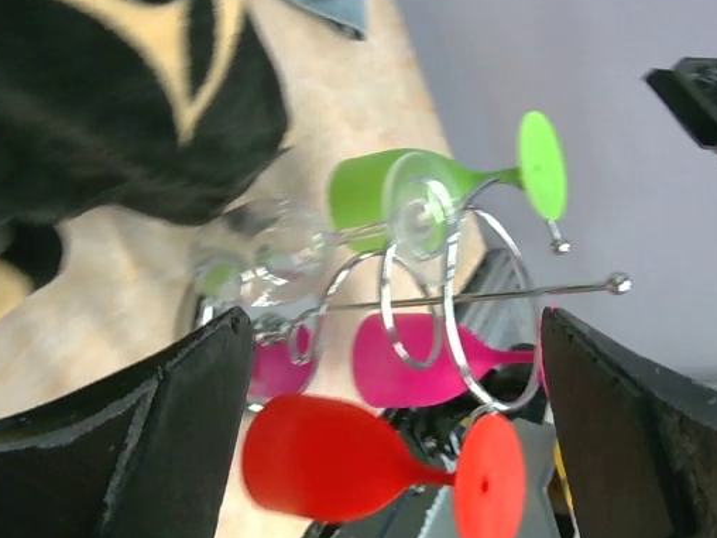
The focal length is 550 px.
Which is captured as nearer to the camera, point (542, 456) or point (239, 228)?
point (239, 228)

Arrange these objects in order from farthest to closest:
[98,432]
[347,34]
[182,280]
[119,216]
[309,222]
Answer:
[347,34] > [182,280] > [119,216] > [309,222] > [98,432]

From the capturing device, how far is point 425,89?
2.603 feet

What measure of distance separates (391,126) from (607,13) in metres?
0.312

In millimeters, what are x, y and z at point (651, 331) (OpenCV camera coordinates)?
(484, 103, 882)

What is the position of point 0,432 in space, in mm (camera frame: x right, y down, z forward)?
(-45, 21, 73)

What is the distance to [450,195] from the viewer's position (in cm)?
30.1

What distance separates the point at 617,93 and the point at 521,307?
398 mm

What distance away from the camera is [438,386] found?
434mm

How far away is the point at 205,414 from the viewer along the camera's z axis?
0.112 metres

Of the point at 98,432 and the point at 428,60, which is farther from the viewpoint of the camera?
the point at 428,60

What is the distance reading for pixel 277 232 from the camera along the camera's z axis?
352mm

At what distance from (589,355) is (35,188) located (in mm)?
224

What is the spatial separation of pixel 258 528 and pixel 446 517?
30.5 cm

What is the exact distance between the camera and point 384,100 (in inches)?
27.61

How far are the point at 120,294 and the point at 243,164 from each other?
138 mm

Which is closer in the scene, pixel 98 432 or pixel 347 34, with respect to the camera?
pixel 98 432

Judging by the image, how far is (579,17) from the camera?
2.265 ft

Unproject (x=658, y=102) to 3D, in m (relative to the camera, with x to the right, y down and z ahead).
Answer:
(0.398, -0.221, 0.696)

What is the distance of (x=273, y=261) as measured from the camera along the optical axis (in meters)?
0.349

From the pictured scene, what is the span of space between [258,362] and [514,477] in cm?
23.0

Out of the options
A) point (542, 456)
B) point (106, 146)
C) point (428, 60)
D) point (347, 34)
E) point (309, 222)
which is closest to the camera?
point (106, 146)

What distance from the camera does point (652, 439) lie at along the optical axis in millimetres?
79
